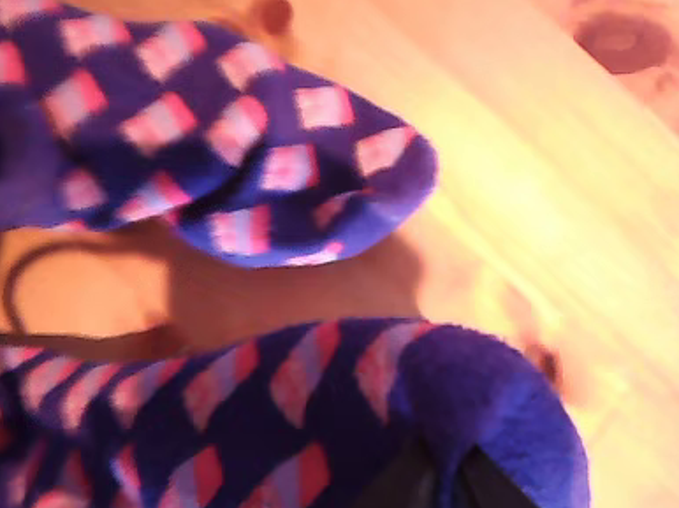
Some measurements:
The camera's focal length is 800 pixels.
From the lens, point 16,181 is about 26.3 centimetres away.
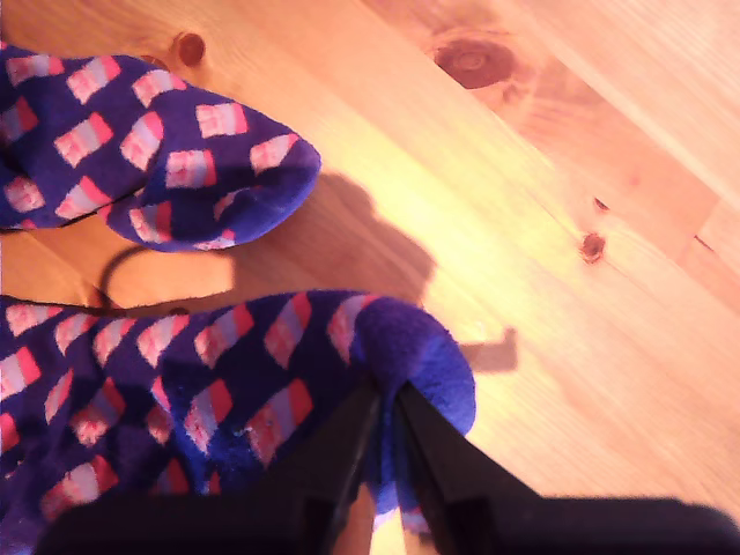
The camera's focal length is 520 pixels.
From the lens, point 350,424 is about 10.1 centimetres away.
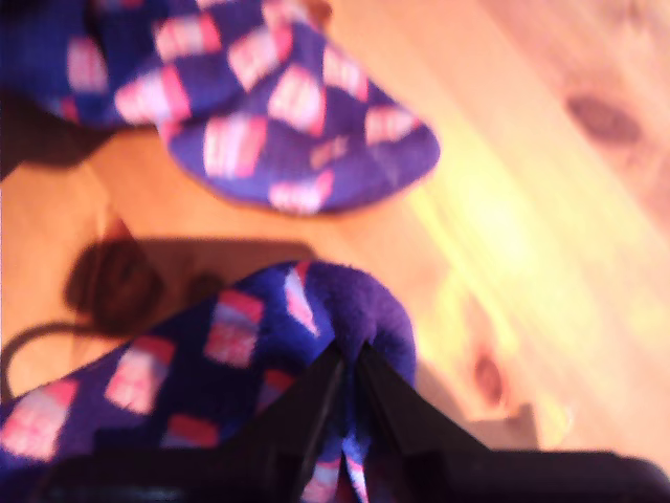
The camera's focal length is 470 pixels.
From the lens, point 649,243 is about 21.1 centimetres away.
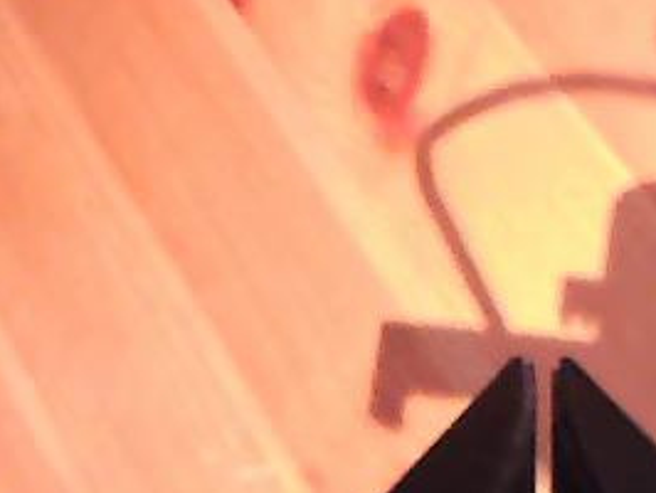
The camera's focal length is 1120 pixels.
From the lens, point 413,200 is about 23.4 centimetres away.
